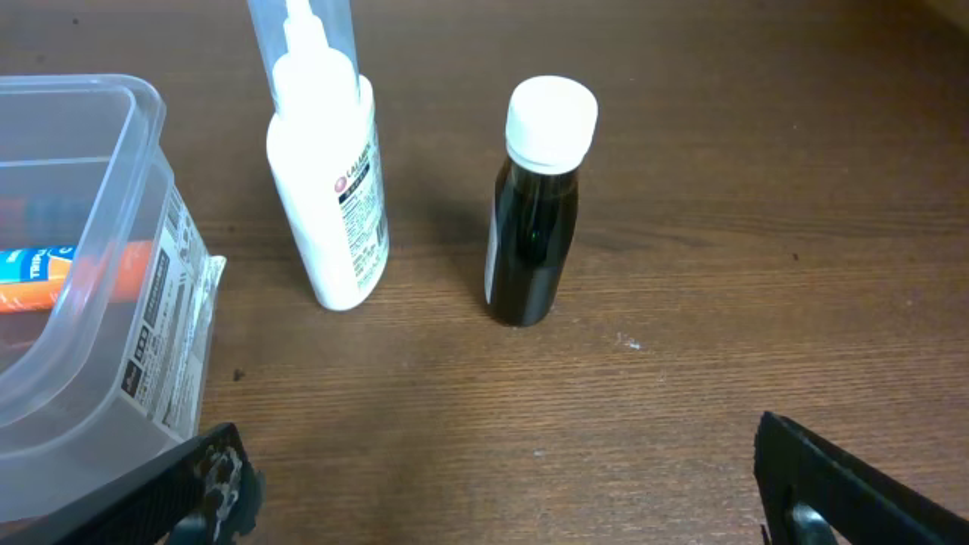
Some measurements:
Suppose something hits the white bottle seen at [321, 138] on the side opposite the dark bottle seen at [553, 111]. Does the white bottle seen at [321, 138] move left or right in the image? right
In the camera image, which way does the gripper travel when it goes straight from the dark bottle seen at [553, 111] over to the white bottle seen at [321, 138]: left or right? left
